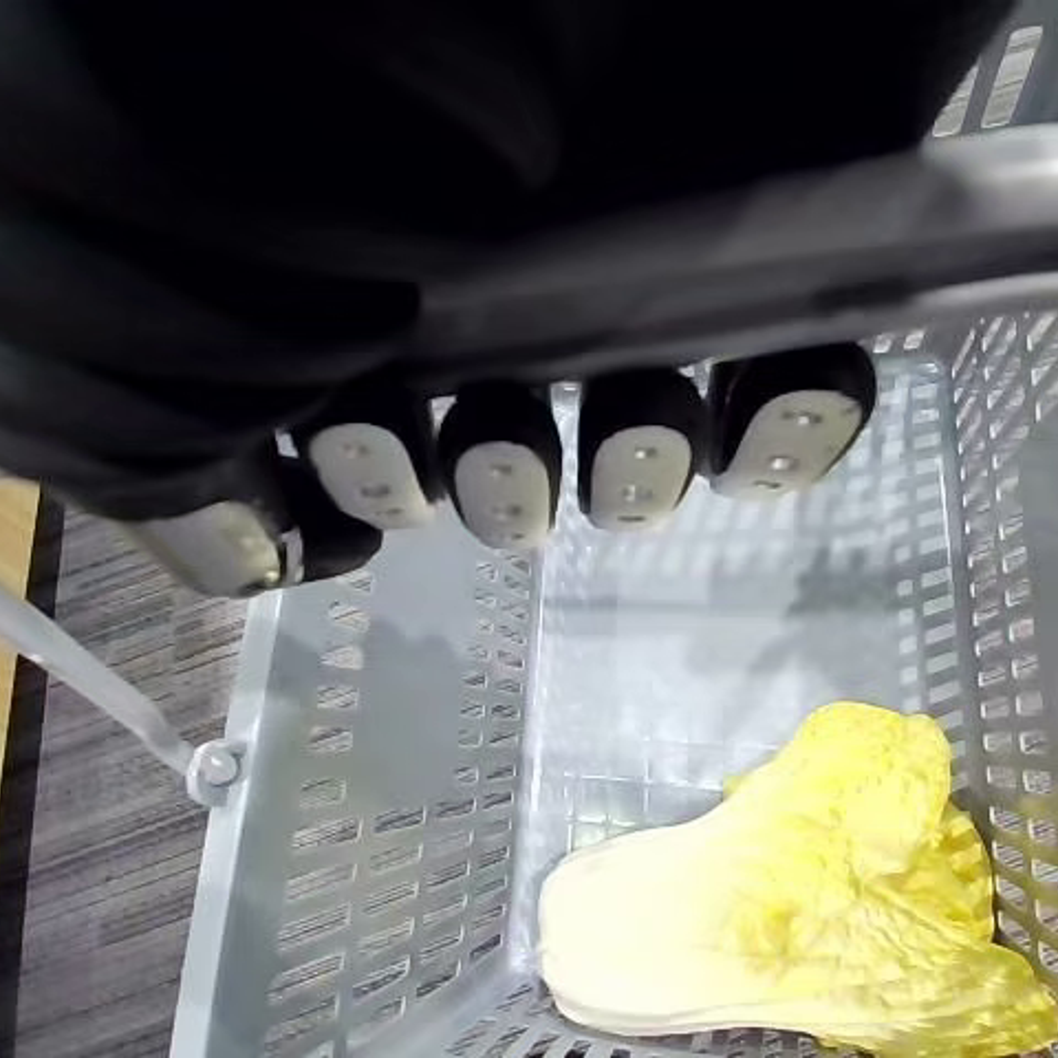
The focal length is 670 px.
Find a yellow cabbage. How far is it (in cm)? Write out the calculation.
Pixel: (776, 924)
Edge pixels: (547, 879), (992, 879)
Span in the image = 992 − 547 = 445 px
Physical span ≈ 17.1 cm
Depth = focal length × physical span / span in the image = 670 × 17.1 / 445 = 25.7 cm
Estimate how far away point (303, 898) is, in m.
0.200
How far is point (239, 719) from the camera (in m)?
0.189
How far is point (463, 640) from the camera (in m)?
0.282
